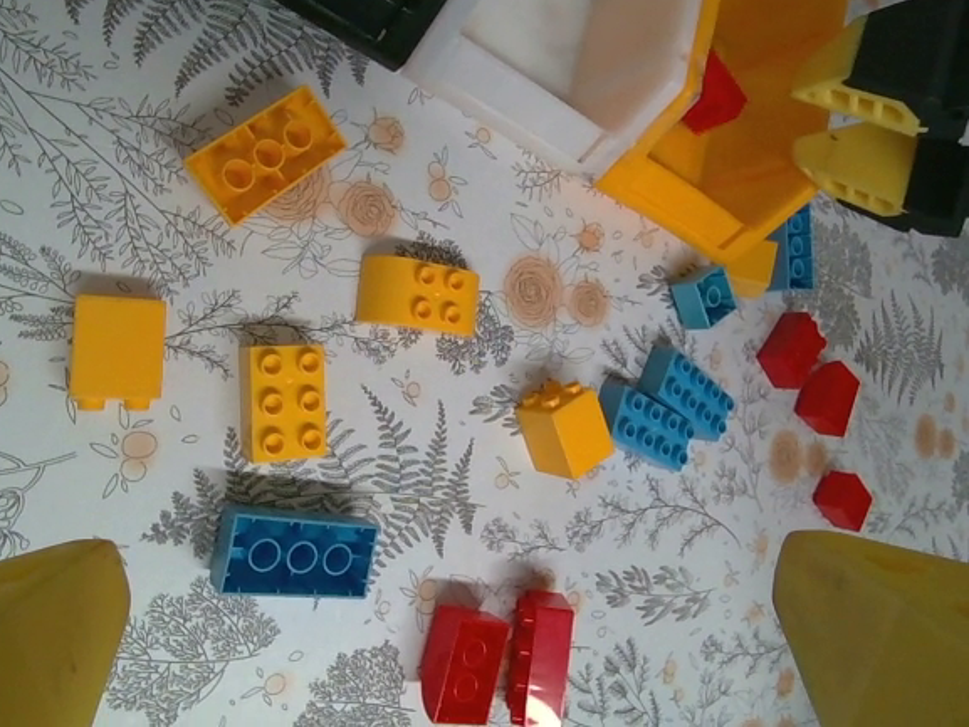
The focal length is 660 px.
If the items were numbered upward starting from the bottom of the picture, which of the blue brick at <272, 551> or the yellow brick at <284, 415> gets the smaller number? Format: JSON
Answer:
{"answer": "the blue brick"}
Gust hitting the yellow brick at <284, 415> on its outward-facing side: would it move right or left in the photo? Format: JSON
Answer:
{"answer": "right"}
